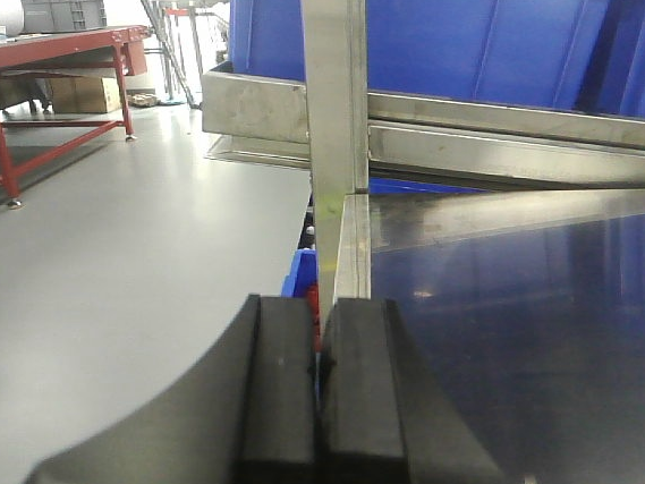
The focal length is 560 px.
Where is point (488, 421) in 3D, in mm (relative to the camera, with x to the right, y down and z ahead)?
(94, 102, 330)

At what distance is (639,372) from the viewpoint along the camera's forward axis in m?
0.323

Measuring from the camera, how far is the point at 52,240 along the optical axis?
7.570 ft

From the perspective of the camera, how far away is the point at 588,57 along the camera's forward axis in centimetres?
68.4

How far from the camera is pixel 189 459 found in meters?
0.065

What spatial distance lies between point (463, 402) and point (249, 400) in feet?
0.962

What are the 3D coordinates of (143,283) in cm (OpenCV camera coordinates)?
(-63.2, 14.8, 196.4)

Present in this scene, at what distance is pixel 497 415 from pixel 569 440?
39 mm

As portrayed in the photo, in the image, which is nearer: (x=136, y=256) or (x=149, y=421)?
(x=149, y=421)

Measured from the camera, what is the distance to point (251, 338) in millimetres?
99

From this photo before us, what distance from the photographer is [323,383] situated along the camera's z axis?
0.090 metres

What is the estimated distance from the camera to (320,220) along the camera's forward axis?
635 millimetres

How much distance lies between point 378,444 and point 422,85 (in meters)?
0.669

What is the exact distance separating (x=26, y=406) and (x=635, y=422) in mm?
1497

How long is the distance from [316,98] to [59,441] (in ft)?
3.993

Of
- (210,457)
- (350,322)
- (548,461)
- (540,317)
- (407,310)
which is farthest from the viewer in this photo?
(407,310)

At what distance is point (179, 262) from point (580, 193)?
1740mm

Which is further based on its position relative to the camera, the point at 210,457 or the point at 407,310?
the point at 407,310

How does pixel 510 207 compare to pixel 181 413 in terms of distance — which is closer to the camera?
pixel 181 413

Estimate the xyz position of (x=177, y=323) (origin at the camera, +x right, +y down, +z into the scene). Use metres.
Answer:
(-0.452, 0.254, 1.744)

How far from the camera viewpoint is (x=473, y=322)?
36.0 cm

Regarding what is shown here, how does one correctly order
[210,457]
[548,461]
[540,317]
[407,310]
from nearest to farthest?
[210,457] → [548,461] → [540,317] → [407,310]

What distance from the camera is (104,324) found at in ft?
5.717
